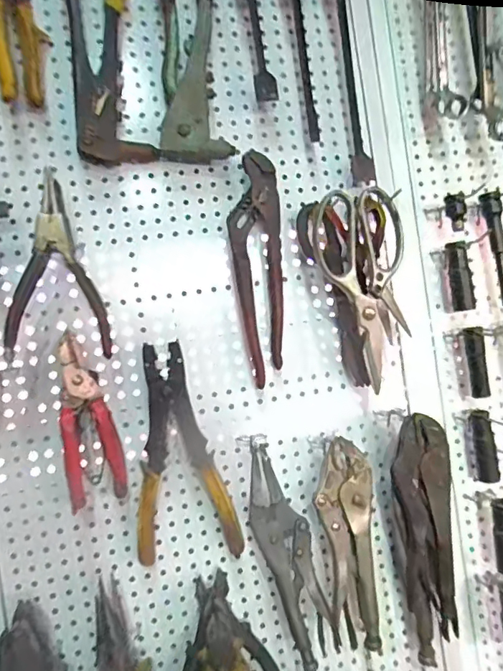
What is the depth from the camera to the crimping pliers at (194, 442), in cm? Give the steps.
Edges: (145, 344), (239, 556)
True size across the view ≈ 23.9 cm
Size in pixels = √((239 - 145)² + (556 - 344)²) = 232 px
Focal length ≈ 500 px
Depth = focal length · true size / size in pixels = 500 · 23.9 / 232 = 51.5 cm
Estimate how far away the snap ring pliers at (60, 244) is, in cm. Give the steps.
Edges: (46, 170), (108, 358)
True size across the view ≈ 18.1 cm
Size in pixels = √((108 - 46)² + (358 - 170)²) = 198 px
Depth = focal length · true size / size in pixels = 500 · 18.1 / 198 = 45.7 cm
